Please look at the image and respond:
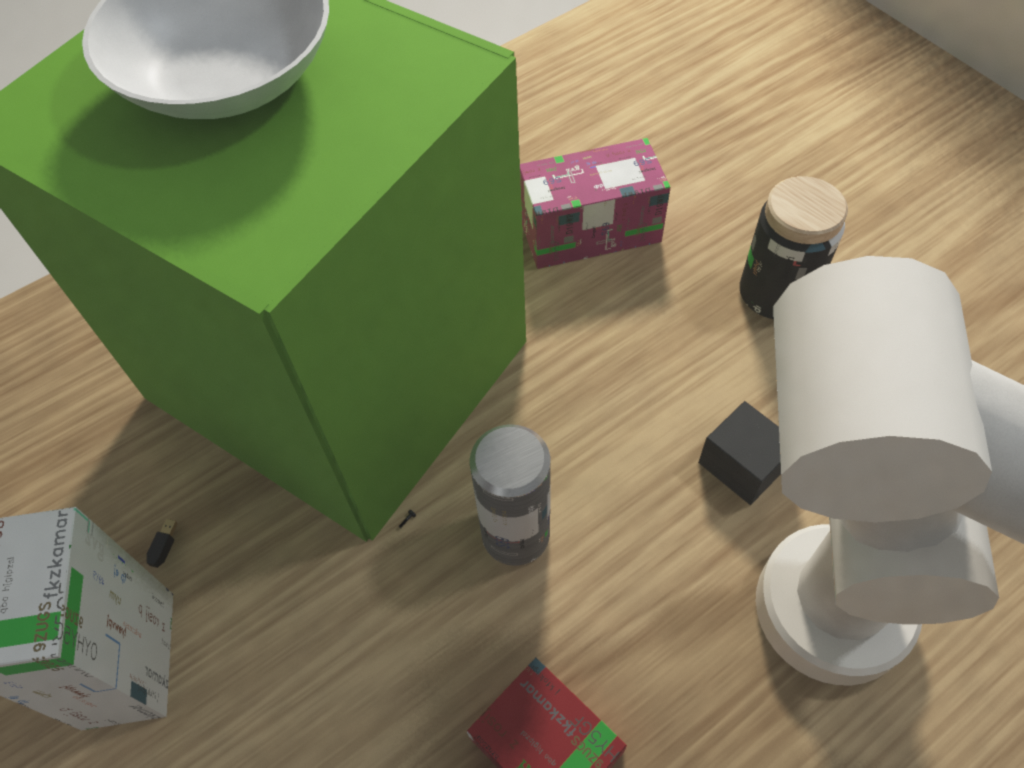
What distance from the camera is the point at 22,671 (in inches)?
19.74

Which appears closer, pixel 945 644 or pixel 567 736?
pixel 567 736

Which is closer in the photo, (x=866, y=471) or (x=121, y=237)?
(x=866, y=471)

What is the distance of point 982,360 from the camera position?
76.0 cm

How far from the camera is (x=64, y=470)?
0.735 meters

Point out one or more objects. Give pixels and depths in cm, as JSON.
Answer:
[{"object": "block", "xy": [744, 452], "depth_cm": 67.3}, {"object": "box", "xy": [593, 202], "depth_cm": 77.1}]

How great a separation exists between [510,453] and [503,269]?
15.7 centimetres

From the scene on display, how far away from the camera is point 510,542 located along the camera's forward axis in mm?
634

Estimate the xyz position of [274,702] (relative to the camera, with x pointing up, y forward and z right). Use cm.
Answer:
(-22.7, 63.1, -16.9)

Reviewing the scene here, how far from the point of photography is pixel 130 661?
581 millimetres

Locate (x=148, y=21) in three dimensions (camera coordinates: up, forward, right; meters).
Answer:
(0.217, 0.530, -0.217)

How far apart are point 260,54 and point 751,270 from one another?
0.435 meters

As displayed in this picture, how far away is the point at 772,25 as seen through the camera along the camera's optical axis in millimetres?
1001

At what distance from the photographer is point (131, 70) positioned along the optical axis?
513 millimetres

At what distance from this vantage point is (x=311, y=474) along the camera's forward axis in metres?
0.627

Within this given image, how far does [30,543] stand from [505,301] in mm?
366

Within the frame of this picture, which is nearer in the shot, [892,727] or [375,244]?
[375,244]

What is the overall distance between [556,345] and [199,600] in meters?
0.358
